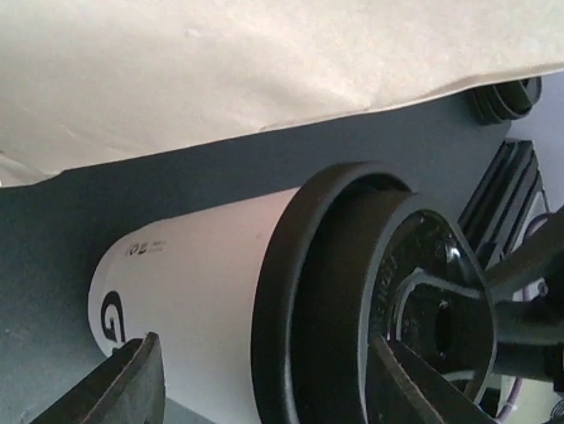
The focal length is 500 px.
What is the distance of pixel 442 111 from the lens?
442 millimetres

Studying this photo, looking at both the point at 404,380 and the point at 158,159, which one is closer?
the point at 404,380

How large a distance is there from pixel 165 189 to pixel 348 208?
0.12 m

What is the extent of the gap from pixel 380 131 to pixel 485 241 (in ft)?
0.68

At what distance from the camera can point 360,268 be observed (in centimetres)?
10.4

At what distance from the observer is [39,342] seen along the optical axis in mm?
175

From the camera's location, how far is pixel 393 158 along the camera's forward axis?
0.37m

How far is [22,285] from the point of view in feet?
0.56

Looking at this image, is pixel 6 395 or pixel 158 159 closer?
pixel 6 395

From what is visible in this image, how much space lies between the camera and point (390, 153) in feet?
1.22

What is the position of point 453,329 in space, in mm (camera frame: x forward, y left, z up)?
(156, -53, -36)

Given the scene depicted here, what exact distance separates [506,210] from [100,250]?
19.07 inches

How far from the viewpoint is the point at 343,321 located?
0.328 feet

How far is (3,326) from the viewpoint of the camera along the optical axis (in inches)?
6.53

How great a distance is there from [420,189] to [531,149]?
32.6cm

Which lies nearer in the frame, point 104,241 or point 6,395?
point 6,395

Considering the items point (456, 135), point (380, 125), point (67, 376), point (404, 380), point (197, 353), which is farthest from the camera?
point (456, 135)

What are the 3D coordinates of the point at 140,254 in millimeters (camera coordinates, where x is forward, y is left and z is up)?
(158, 45, -14)

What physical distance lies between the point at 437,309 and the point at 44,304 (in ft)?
0.44

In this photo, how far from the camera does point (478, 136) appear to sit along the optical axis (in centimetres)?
50.7

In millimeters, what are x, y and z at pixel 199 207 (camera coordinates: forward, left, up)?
(233, 39, 2)

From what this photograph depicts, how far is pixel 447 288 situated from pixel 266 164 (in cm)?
14.3

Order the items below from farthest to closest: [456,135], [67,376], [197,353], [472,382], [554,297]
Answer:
[456,135]
[554,297]
[67,376]
[472,382]
[197,353]
